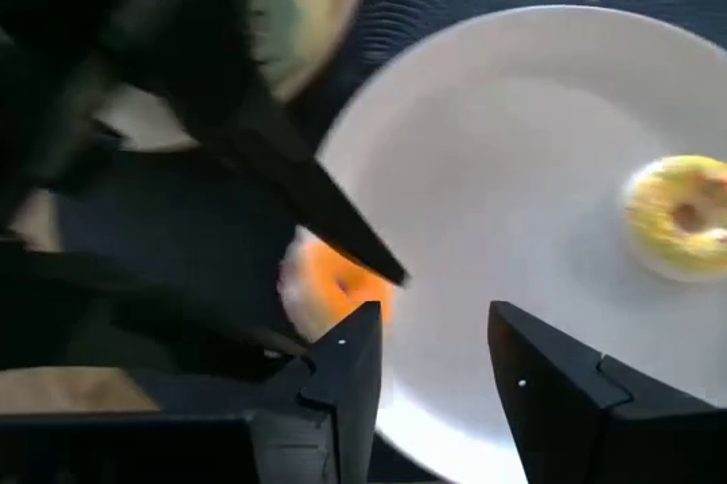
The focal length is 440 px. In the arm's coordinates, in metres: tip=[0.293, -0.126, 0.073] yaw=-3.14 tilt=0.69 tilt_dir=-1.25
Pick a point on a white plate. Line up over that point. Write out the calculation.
White plate: pixel (490, 140)
Going straight down, the gripper lands at: (473, 338)
Offset right in the picture ≈ 0.012 m
Offset up in the picture ≈ 0.088 m
Picture right, in the arm's axes = (cos(yaw), sin(yaw)) = (cos(-3.14), sin(-3.14)) = (-1.000, -0.002)
Picture up, in the arm's axes = (-sin(yaw), cos(yaw)) = (0.002, -1.000)
Move = offset right × picture right + offset up × picture up = 0.012 × (-1.000, -0.002) + 0.088 × (0.002, -1.000) = (-0.012, -0.088) m
Target = tip + move = (0.293, -0.126) + (-0.012, -0.088) = (0.281, -0.214) m
Length of the move = √((-0.012)² + (-0.088)²) = 0.089 m
Lined up before moving (within 0.02 m)? 0.089 ≥ 0.02, so no
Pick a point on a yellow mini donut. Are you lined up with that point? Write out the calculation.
Yellow mini donut: pixel (694, 203)
Going straight down, the gripper lands at: (473, 338)
Offset right in the picture ≈ 0.085 m
Offset up in the picture ≈ 0.047 m
Picture right, in the arm's axes = (cos(yaw), sin(yaw)) = (cos(-3.14), sin(-3.14)) = (-1.000, -0.002)
Picture up, in the arm's axes = (-sin(yaw), cos(yaw)) = (0.002, -1.000)
Move = offset right × picture right + offset up × picture up = 0.085 × (-1.000, -0.002) + 0.047 × (0.002, -1.000) = (-0.085, -0.047) m
Target = tip + move = (0.293, -0.126) + (-0.085, -0.047) = (0.208, -0.173) m
Length of the move = √((-0.085)² + (-0.047)²) = 0.097 m
Lined up (within 0.02 m)? 0.097 ≥ 0.02, so no
